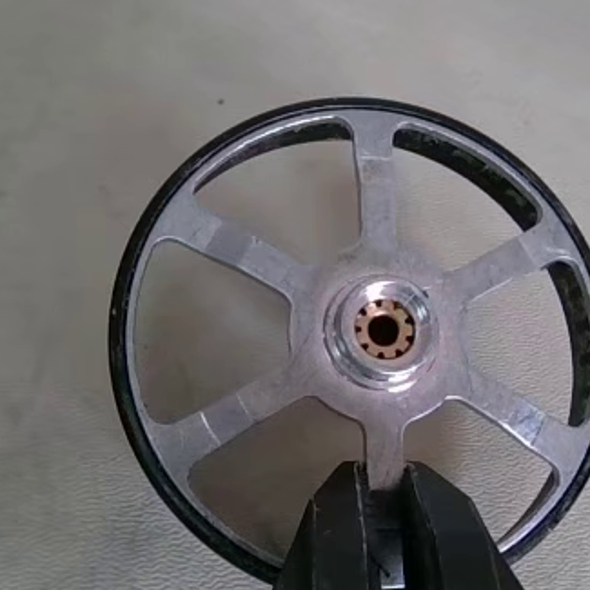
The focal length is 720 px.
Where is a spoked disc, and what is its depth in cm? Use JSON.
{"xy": [378, 353], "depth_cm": 9.9}
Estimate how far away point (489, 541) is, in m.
0.081
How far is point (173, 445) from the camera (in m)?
0.094
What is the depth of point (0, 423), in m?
0.122
